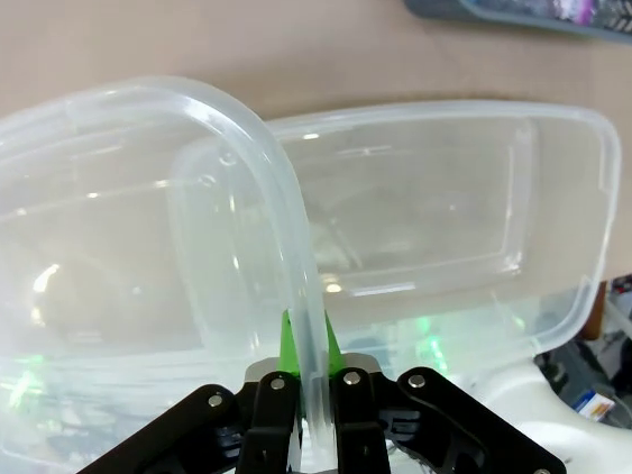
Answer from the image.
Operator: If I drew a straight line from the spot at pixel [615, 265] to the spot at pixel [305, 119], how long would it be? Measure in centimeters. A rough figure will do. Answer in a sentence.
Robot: Measured in 3D, the distance from the spot at pixel [615, 265] to the spot at pixel [305, 119] is 42 cm.
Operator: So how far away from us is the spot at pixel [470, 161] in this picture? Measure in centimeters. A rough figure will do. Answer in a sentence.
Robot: The distance from the camera to the spot at pixel [470, 161] is 34 cm.
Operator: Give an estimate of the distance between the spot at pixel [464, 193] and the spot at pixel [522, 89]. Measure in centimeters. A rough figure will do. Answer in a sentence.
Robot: A straight line from the spot at pixel [464, 193] to the spot at pixel [522, 89] would be 11 cm long.
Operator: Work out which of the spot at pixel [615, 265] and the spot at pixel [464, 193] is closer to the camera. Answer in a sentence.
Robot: The nearer to the camera, of the spot at pixel [615, 265] and the spot at pixel [464, 193], is the spot at pixel [464, 193].
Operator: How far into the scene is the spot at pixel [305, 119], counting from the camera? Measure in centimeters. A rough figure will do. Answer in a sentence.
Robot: The range from the camera to the spot at pixel [305, 119] is 31 cm.
